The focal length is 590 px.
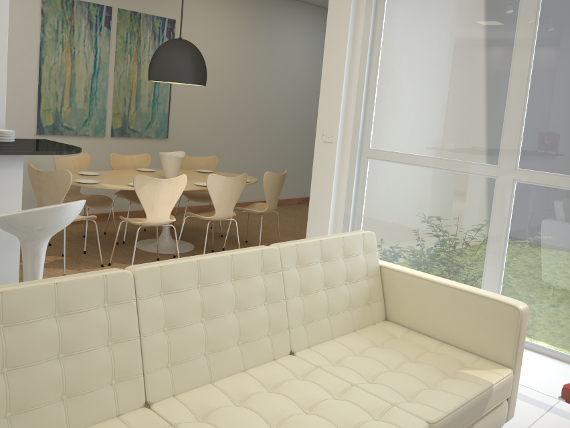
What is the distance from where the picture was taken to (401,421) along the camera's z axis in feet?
7.50

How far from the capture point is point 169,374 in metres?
2.28

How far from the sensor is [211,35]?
7822 millimetres

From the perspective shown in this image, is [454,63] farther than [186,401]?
Yes

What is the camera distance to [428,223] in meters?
4.83

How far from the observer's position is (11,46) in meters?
6.00

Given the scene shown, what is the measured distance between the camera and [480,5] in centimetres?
438

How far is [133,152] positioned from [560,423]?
219 inches

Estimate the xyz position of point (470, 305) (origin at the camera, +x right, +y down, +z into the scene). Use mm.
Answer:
(923, 450, 2990)

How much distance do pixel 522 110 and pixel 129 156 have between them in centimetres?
420

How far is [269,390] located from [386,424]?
48 centimetres

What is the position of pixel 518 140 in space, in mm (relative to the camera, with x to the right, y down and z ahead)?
(1686, -527, 4266)

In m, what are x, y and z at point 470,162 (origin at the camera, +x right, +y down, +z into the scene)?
(1.42, -0.40, 4.53)

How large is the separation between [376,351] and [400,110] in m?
2.58

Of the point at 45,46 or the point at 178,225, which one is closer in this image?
the point at 45,46

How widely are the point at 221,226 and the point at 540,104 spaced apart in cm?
434

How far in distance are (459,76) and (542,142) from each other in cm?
82

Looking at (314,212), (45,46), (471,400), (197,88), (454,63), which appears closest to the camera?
(471,400)

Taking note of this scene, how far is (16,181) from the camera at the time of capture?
3.22 meters

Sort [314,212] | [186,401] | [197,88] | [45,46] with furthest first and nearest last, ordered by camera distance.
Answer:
[197,88] → [45,46] → [314,212] → [186,401]

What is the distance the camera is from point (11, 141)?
3.56 metres

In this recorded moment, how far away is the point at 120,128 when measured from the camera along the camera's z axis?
7.08m
